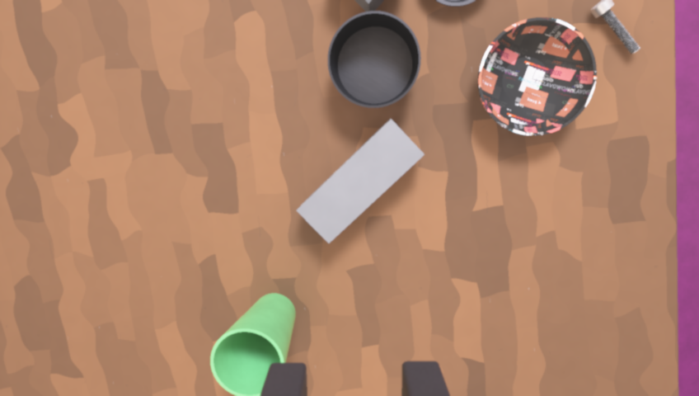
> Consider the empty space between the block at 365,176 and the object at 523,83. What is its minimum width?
7 centimeters.
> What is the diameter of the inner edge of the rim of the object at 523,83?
10 centimeters.
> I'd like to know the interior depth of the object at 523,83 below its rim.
4 centimeters.
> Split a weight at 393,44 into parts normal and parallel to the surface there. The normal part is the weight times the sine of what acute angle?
90°.
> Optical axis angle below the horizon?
79°.
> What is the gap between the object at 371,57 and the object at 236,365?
23 centimeters.
